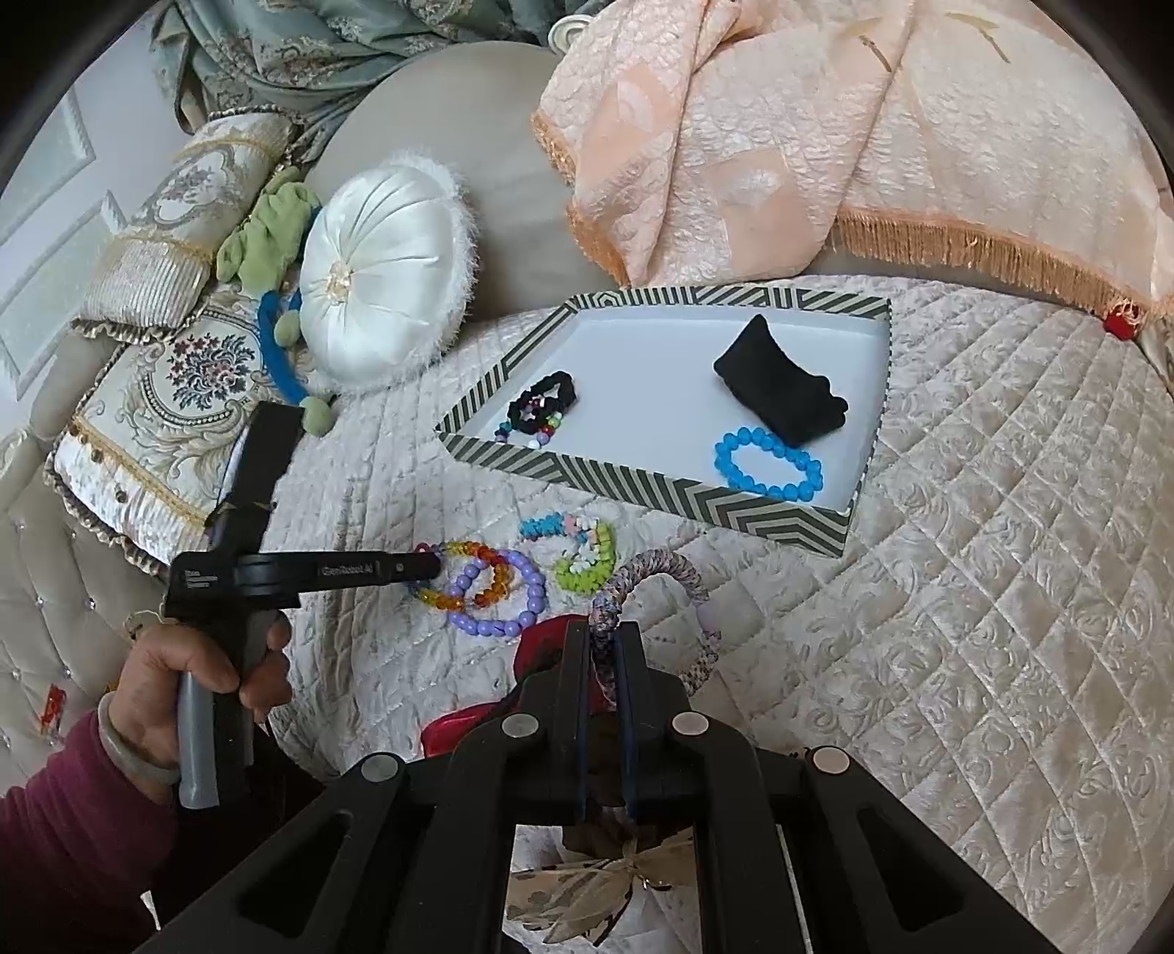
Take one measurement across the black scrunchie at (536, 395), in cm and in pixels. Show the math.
Physical size ~ 6.6 cm
Edge pixels: (511, 425), (572, 381)
Apparent size = sqrt((572 - 511)**2 + (425 - 381)**2) = 75 px
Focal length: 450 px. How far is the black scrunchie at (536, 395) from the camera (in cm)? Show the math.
Distance from the camera = focal length * physical size / apparent size = 450 * 6.6 / 75 = 39.6 cm
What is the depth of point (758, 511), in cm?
21.5
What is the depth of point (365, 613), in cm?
30.6
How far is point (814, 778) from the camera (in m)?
0.057
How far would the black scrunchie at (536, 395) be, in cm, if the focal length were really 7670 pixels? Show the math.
Distance from the camera = focal length * physical size / apparent size = 7670 * 6.6 / 75 = 675.0 cm
